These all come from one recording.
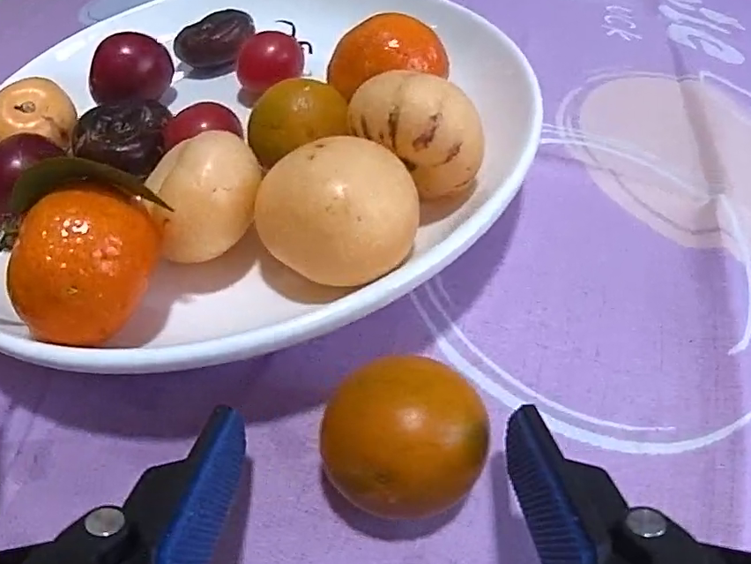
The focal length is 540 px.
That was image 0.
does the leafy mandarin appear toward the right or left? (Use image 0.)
left
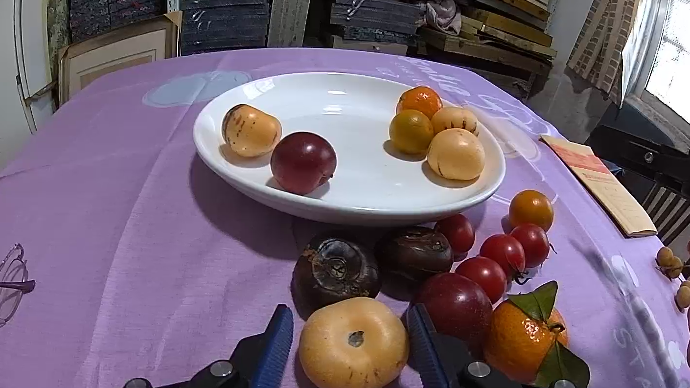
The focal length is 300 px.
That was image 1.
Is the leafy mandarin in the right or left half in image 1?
right
